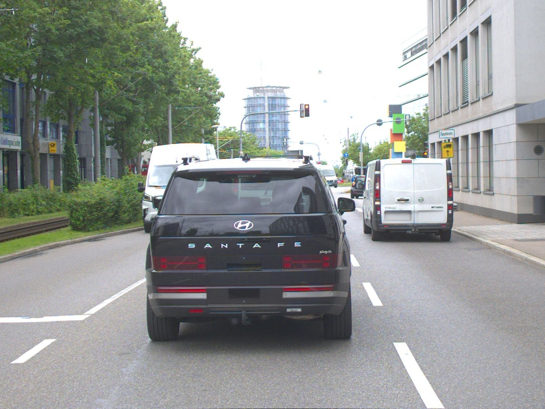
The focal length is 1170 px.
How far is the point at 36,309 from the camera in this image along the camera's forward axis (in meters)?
14.5

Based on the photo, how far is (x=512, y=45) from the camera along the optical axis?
34.2m

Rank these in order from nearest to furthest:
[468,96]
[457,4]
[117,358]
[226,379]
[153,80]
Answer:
[226,379] → [117,358] → [468,96] → [457,4] → [153,80]

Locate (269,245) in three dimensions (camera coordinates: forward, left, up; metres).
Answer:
(9.60, 0.03, -0.33)

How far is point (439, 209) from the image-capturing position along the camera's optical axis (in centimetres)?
2627

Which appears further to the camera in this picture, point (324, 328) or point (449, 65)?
point (449, 65)

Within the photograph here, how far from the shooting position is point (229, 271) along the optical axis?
970 cm

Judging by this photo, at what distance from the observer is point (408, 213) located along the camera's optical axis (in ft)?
86.2

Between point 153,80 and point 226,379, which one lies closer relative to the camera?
point 226,379

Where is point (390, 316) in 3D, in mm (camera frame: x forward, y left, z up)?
(12809, -1296, -1225)

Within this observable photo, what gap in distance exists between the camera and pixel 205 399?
8.19 meters

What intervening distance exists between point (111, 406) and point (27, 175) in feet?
189

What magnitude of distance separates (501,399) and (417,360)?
1.66 m

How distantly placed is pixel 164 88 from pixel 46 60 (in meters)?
24.6

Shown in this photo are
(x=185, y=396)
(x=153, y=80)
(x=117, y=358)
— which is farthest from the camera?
(x=153, y=80)

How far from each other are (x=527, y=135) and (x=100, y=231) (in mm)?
12359

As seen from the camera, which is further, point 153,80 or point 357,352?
point 153,80

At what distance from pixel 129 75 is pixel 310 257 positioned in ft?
186

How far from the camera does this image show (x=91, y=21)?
4961cm

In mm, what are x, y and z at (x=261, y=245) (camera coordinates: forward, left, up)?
(9578, 94, -332)

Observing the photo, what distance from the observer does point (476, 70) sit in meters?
41.8

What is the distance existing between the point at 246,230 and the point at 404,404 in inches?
89.9

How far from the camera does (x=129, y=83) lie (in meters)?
66.9
